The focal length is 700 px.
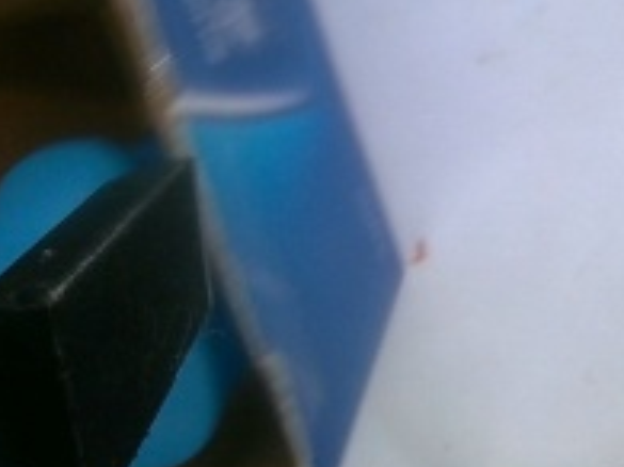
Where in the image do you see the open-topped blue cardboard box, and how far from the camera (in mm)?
(273, 161), 205 mm

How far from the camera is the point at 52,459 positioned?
0.252 ft

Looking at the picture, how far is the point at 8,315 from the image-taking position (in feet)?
0.23

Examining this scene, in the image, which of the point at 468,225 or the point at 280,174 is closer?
the point at 280,174

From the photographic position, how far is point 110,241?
8.1cm

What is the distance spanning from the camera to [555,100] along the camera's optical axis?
0.28 m

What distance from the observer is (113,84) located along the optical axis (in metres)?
0.31

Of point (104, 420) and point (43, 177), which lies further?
point (43, 177)

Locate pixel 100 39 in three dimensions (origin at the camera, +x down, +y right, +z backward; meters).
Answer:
(-0.083, -0.089, -0.304)

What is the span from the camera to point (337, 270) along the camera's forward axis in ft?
0.78

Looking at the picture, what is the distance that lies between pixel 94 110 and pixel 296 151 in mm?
111

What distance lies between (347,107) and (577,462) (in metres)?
0.21

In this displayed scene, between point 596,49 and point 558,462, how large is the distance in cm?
20.3

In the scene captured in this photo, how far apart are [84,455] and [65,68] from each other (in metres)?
0.23

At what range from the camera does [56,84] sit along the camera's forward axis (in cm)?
27.4

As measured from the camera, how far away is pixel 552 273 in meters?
0.31

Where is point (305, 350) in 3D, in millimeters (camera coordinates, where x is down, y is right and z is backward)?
(31, -1, -194)

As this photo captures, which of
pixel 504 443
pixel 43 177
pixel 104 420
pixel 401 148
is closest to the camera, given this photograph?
pixel 104 420
